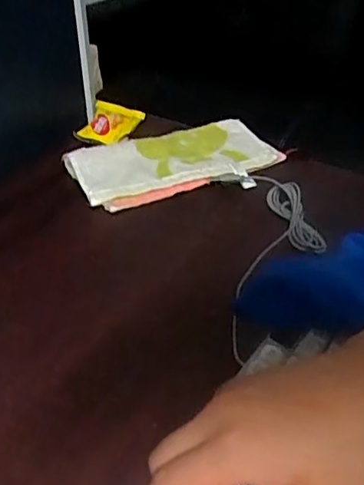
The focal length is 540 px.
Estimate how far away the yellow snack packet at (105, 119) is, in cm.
70.4
